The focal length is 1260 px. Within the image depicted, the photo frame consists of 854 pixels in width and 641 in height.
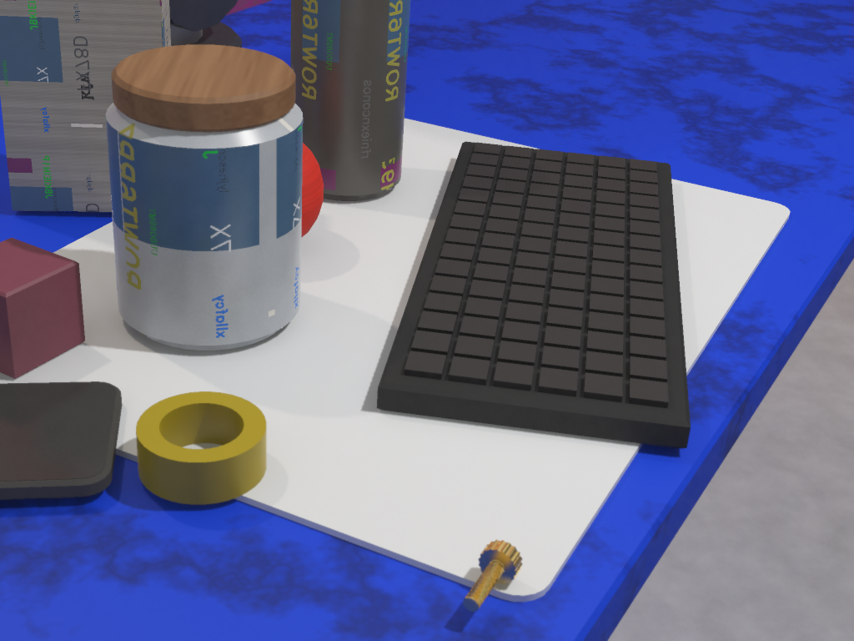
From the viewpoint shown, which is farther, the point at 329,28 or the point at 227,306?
the point at 329,28

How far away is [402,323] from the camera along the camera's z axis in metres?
0.574

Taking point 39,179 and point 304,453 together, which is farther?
point 39,179

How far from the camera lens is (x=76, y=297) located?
0.554 m

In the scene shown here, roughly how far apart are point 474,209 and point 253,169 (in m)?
0.185

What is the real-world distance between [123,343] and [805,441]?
62.73 inches

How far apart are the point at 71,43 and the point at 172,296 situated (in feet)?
0.586

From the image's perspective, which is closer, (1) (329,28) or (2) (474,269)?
(2) (474,269)

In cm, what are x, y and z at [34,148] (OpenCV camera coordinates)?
(-21.0, -9.2, 67.2)

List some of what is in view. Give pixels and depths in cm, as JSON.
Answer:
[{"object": "jar", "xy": [206, 194], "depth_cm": 52.6}, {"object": "keyboard", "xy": [548, 300], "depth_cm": 60.1}]

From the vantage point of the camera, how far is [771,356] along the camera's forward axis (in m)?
0.603

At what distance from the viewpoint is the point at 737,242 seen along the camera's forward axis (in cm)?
70.9

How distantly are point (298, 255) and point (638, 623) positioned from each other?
113.2 cm

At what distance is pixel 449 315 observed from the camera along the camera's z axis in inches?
22.68

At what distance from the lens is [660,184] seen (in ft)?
2.433

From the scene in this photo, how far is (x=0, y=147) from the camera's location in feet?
2.547

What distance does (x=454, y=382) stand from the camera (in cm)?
53.0

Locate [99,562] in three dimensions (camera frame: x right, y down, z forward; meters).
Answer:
(-0.115, 0.085, 0.441)
